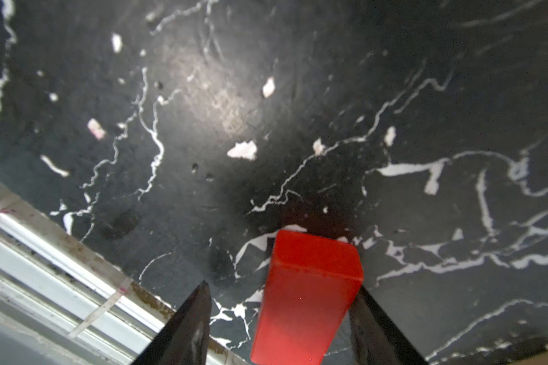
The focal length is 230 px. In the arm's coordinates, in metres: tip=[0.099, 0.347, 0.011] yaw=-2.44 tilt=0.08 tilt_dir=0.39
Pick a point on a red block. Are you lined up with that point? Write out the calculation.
Red block: pixel (307, 293)
Where the gripper would land: (282, 295)
Error right in the image ≈ 0.010 m
Error up in the image ≈ 0.018 m
Image right, in the arm's axes = (cos(yaw), sin(yaw)) = (cos(-2.44), sin(-2.44)) = (-0.764, -0.645)
Image up, in the arm's axes = (-sin(yaw), cos(yaw)) = (0.645, -0.764)
Move = error right * image right + error up * image up = 0.010 * (-0.764, -0.645) + 0.018 * (0.645, -0.764) = (0.004, -0.020) m
Target = tip + move = (0.099, 0.347) + (0.004, -0.020) = (0.103, 0.327) m
Length of the move = sqrt(0.004^2 + (-0.020)^2) = 0.02040 m
Lined up (within 0.02 m)? 0.02040 >= 0.02, so no
